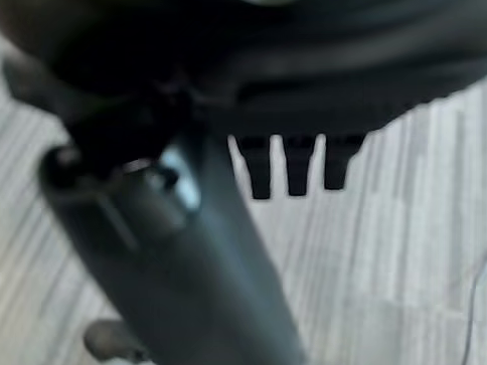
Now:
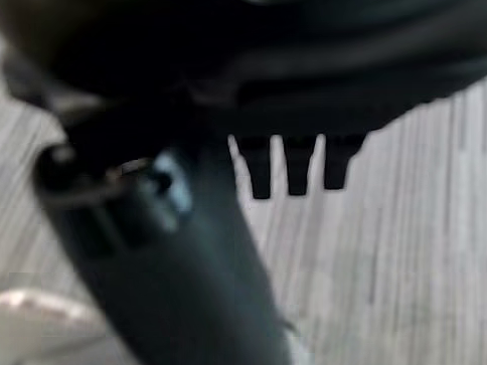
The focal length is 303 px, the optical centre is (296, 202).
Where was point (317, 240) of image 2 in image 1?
hidden
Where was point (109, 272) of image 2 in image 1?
on the gripper
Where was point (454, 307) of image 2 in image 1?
[347, 351]
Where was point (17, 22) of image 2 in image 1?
on the gripper
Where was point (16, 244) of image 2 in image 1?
out of view
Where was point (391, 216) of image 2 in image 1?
[299, 254]
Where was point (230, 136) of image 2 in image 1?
on the gripper
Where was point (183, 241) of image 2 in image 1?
on the gripper
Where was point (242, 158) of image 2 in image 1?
on the gripper
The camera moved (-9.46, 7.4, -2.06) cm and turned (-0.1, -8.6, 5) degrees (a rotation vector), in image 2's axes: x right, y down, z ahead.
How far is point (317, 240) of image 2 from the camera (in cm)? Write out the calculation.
Match in image 1: hidden, so can't triangulate
Depth by eye ≈ 63.4 cm
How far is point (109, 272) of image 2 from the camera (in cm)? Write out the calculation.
Match in image 1: it moves with the camera, so can't triangulate
Depth by eye ≈ 6.9 cm
